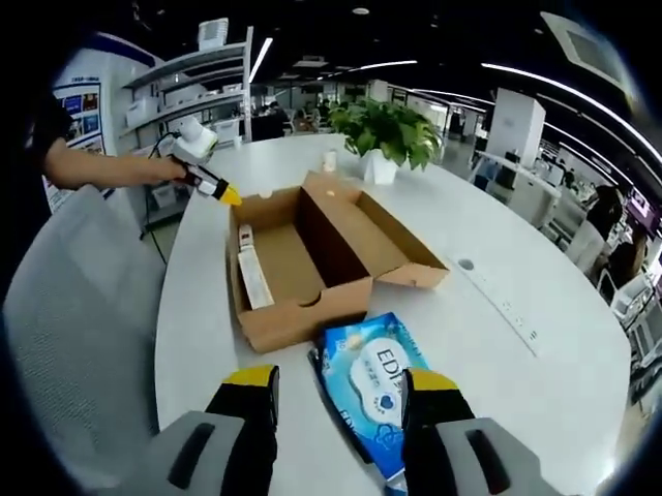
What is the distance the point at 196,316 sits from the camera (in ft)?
0.942

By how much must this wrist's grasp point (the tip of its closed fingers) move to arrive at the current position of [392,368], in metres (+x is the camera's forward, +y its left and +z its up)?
(0.091, -0.047, -0.057)

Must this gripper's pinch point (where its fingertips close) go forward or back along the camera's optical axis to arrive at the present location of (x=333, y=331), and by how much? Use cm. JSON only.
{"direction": "forward", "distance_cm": 11.1}

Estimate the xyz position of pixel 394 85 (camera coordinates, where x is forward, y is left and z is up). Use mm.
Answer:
(4434, -1528, 5068)

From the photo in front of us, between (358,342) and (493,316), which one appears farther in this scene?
(493,316)

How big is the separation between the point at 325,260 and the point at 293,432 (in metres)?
0.267

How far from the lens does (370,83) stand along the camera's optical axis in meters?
4.472

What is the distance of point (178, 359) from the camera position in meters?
0.229

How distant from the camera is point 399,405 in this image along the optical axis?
0.186 metres

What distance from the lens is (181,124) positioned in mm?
240

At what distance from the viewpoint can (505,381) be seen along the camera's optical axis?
22.0 cm

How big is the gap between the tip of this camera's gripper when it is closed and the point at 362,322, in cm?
12.7

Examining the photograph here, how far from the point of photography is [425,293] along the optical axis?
0.349 m

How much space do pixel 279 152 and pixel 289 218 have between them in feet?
2.711

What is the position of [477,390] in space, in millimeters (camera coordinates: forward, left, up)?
(218, -185, -167)

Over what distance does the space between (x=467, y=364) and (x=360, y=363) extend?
0.162m

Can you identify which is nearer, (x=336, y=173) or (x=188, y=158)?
(x=188, y=158)

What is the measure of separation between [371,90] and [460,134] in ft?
8.935

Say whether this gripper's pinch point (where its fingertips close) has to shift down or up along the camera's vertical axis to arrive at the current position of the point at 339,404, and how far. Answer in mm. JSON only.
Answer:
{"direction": "down", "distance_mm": 84}

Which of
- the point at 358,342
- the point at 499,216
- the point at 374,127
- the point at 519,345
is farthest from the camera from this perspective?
the point at 499,216

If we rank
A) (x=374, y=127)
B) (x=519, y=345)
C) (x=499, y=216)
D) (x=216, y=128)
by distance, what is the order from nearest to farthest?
(x=519, y=345) < (x=374, y=127) < (x=499, y=216) < (x=216, y=128)

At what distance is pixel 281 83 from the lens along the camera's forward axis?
427.9 cm

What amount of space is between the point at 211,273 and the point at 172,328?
0.431 ft

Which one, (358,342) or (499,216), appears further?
(499,216)

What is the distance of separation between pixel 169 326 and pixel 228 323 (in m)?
0.114

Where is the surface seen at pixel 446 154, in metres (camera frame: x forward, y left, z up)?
(4.386, -2.588, 2.723)

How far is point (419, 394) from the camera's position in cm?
7.9
